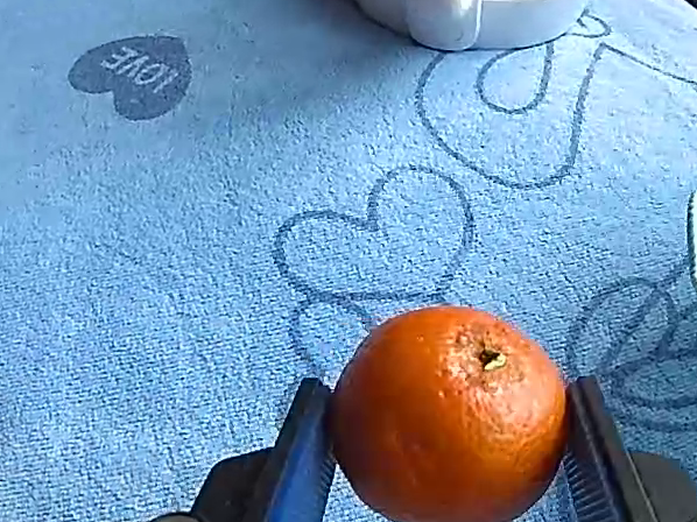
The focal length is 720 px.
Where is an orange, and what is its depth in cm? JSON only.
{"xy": [451, 418], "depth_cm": 10.2}
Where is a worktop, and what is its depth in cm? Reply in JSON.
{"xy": [49, 261], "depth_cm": 22.7}
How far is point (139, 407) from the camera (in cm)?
19.3
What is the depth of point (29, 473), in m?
0.170
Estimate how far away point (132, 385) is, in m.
0.198
